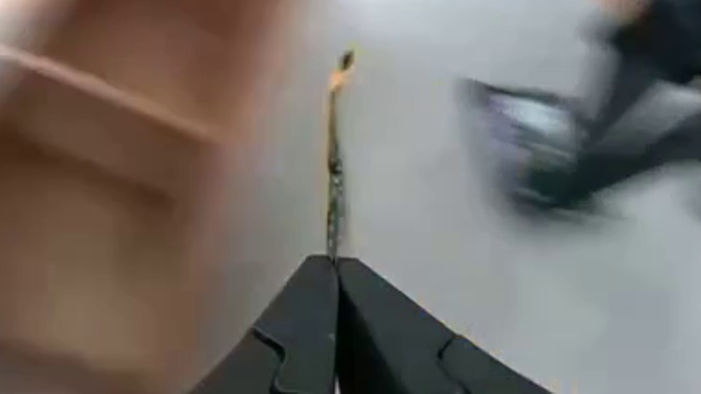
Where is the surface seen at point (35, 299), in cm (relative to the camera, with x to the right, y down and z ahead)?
(-9.6, 3.1, 17.2)

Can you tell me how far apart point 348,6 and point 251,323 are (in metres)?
0.168

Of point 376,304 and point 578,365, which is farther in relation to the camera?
point 578,365

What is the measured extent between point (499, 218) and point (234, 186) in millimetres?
123

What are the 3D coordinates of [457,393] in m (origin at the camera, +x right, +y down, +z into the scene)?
(0.011, 0.020, 0.063)

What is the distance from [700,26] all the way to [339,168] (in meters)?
0.135

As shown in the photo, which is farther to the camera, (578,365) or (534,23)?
(534,23)

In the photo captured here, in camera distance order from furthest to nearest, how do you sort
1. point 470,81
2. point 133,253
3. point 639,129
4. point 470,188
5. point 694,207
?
point 694,207, point 470,81, point 470,188, point 639,129, point 133,253

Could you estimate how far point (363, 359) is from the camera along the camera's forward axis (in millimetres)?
82

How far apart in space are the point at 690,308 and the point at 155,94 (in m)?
0.268

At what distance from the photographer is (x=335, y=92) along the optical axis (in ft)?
0.876

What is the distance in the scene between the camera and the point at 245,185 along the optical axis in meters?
0.227

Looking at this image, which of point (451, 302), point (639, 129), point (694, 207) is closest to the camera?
point (639, 129)

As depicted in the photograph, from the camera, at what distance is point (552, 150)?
1.010 feet

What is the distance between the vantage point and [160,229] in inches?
7.87

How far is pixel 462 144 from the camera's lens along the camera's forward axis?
286 millimetres

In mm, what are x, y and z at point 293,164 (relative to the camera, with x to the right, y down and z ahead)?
(-24, -13, 240)

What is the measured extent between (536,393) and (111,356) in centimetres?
14.7

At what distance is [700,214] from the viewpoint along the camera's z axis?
1.121 feet

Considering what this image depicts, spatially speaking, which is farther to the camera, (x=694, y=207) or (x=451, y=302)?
(x=694, y=207)

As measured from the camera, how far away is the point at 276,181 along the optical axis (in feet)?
0.766

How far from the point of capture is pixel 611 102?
220 millimetres

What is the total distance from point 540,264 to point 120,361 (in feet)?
0.601
